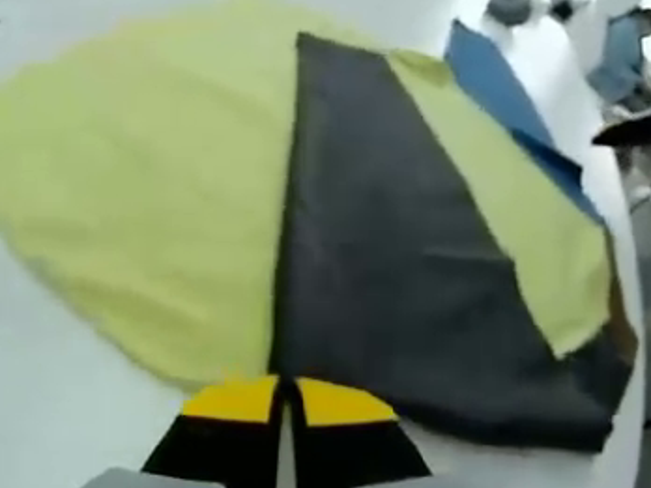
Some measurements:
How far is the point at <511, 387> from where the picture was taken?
6.1 in
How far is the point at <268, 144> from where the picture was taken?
8.3 in
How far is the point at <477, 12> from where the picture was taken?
22.0 in
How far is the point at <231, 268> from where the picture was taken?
6.4 in
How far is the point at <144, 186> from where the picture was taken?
6.8 in
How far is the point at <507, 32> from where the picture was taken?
20.9 in
